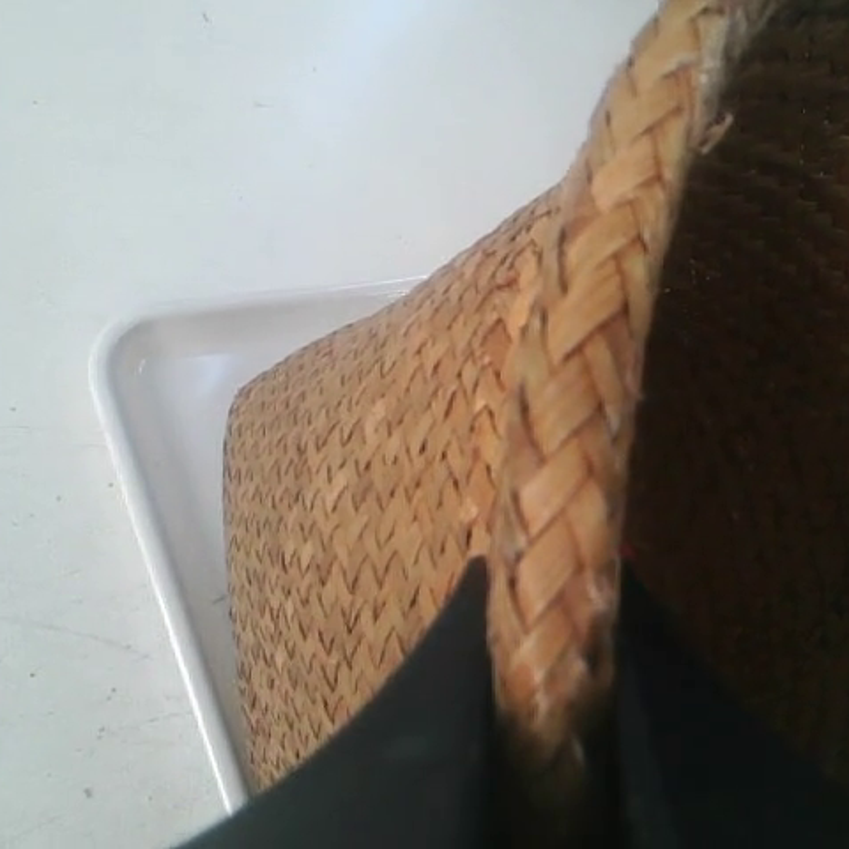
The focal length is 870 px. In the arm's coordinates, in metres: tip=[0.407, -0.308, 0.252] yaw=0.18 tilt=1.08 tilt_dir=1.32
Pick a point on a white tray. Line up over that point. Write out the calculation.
White tray: at (172, 367)
Spot straight below the gripper: (79, 804)
Error right in the picture ≈ -0.009 m (measured in the arm's xy plane; from this camera angle, the point appears right of the landing spot)
Error up in the picture ≈ 0.155 m
Picture right, in the arm's axes = (cos(yaw), sin(yaw)) = (cos(0.18), sin(0.18)) = (0.984, 0.179)
Picture up, in the arm's axes = (-sin(yaw), cos(yaw)) = (-0.179, 0.984)
Move = error right × picture right + error up × picture up = -0.009 × (0.984, 0.179) + 0.155 × (-0.179, 0.984) = (-0.037, 0.151) m
New position = tip + move = (0.407, -0.308) + (-0.037, 0.151) = (0.370, -0.157) m
Length of the move = √((-0.037)² + 0.151²) = 0.155 m
Lined up to begin with (within 0.02 m)? 0.155 ≥ 0.02, so no
